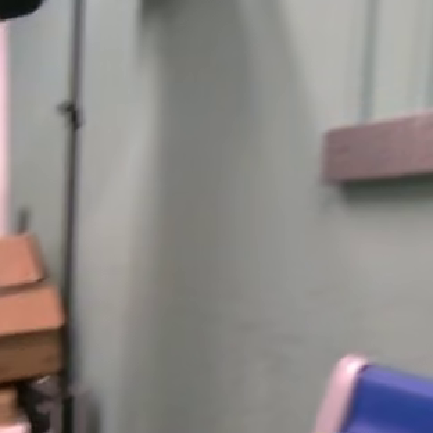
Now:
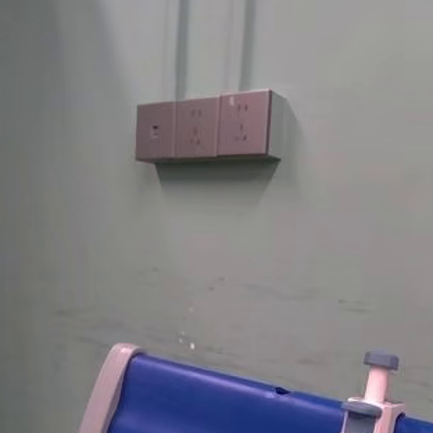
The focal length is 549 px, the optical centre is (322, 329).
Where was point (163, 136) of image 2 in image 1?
[350, 158]
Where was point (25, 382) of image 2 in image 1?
[212, 391]
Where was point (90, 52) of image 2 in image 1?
[279, 85]
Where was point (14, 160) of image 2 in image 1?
[208, 189]
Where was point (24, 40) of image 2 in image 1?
[220, 82]
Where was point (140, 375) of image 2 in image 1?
[373, 387]
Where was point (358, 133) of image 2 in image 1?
out of view
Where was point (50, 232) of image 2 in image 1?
[238, 253]
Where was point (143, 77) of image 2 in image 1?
[329, 103]
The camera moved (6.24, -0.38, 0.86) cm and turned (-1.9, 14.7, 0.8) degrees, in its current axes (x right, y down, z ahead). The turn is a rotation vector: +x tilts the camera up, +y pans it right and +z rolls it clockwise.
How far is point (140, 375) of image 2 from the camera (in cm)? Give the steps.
Match in image 1: (373, 387)
Lens distortion: small
With the camera's turn undone = (373, 387) rotated by (1.9, -14.7, -0.8) degrees = (232, 369)
Shift in x = 232 − 140 = 92 px
Pixels from centre = 232 − 322 = -90 px
Depth = (focal length × move right − pixels from centre × move ahead) / shift = (549 × 6.24 − (-90) × 0.86) / 92 = (3425.76 − (-77.4)) / 92 = 3503.16 / 92 = 38.1 cm
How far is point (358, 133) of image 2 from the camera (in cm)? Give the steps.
Match in image 1: out of view, so can't triangulate
Depth by eye ≈ 70.7 cm
